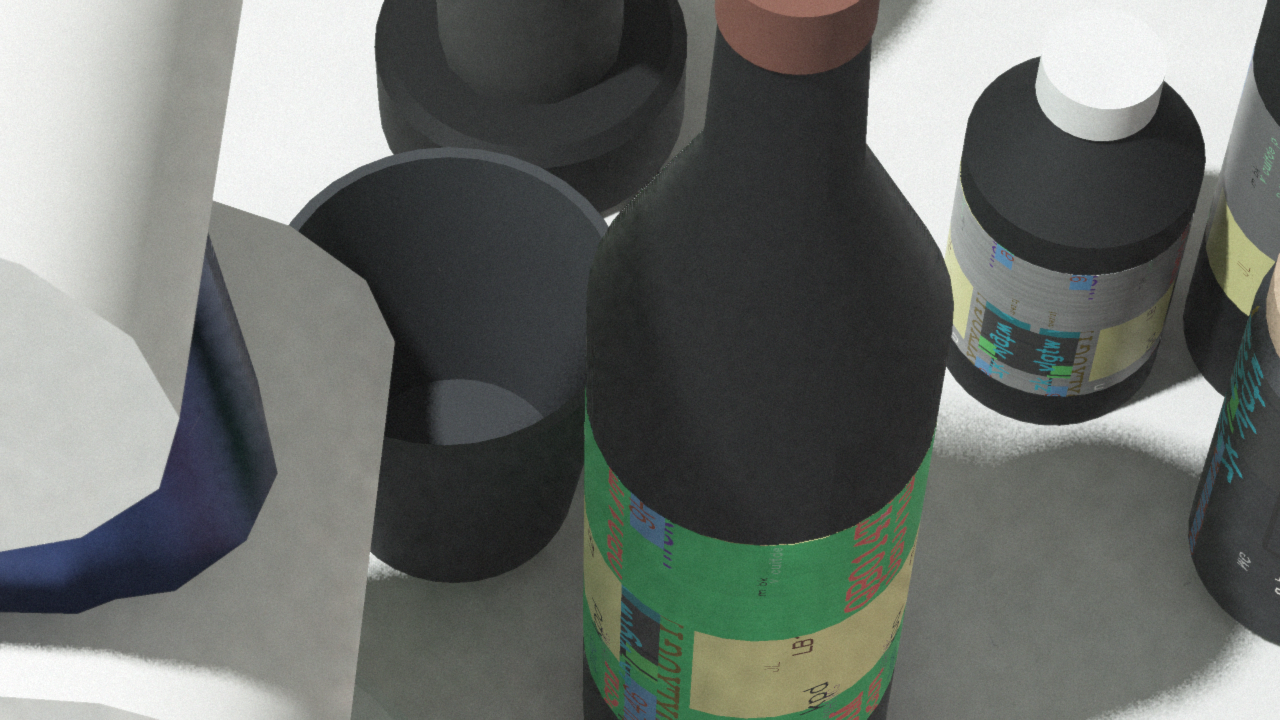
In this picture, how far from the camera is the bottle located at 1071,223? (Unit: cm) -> 86.6
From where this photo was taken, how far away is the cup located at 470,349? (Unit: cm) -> 93.0
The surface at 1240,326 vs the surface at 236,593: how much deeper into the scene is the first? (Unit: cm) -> 26.3
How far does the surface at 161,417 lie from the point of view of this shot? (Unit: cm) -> 54.5
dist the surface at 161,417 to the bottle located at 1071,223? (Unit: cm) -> 36.9
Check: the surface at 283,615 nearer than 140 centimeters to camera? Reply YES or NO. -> YES
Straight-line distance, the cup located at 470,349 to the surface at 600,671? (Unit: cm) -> 12.2
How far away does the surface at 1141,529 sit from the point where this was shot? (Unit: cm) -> 92.3
